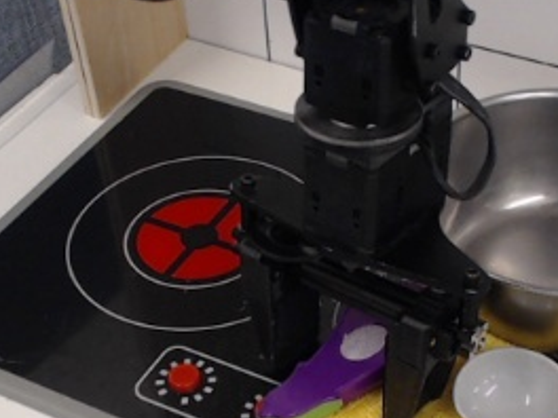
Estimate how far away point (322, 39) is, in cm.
37.5
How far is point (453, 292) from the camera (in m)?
0.41
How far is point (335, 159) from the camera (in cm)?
39.9
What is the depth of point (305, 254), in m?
0.45
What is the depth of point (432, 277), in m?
0.41
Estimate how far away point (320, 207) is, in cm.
41.5
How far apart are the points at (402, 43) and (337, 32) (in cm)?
1.9
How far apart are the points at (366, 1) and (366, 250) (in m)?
0.08
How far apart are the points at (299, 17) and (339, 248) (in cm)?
7.6
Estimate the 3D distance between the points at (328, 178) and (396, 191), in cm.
2.2
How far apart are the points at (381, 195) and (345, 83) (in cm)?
3.9
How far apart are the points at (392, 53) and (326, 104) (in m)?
0.03
